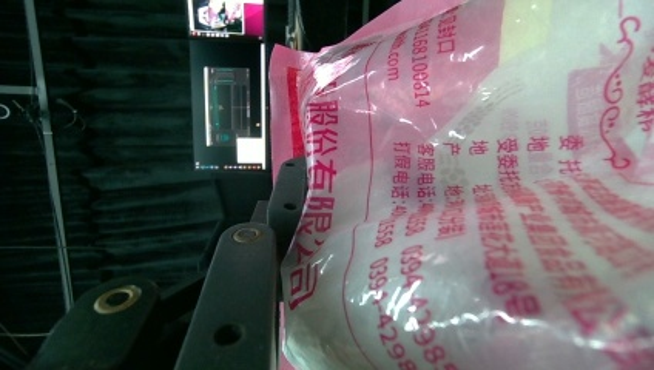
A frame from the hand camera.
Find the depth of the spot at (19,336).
231.8 cm
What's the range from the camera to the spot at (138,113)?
205.1 cm
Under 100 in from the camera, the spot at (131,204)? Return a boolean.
true
